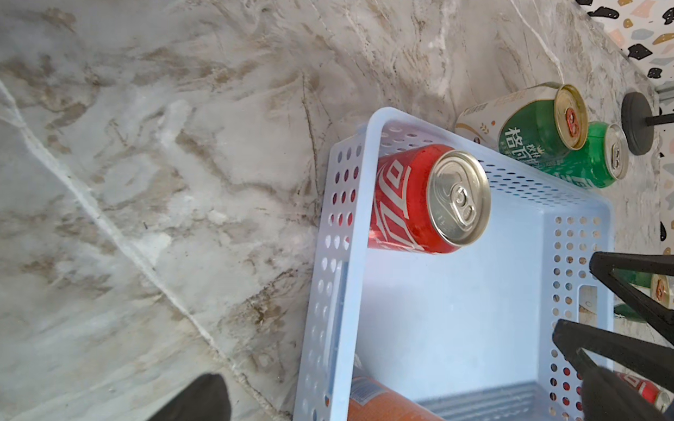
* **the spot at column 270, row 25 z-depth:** 0.277m
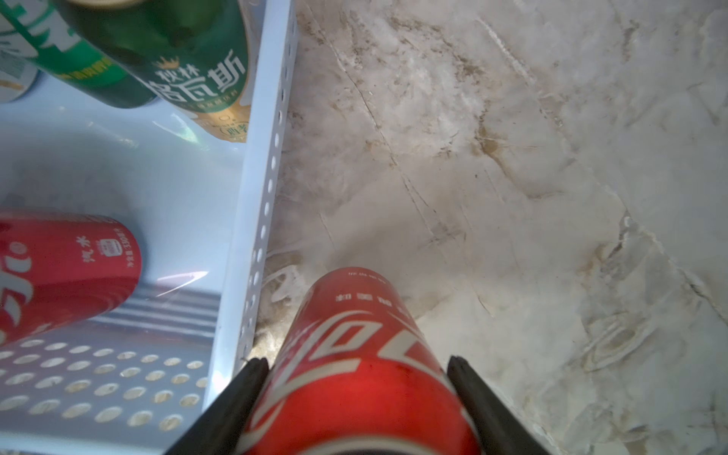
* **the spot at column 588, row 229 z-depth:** 0.213m
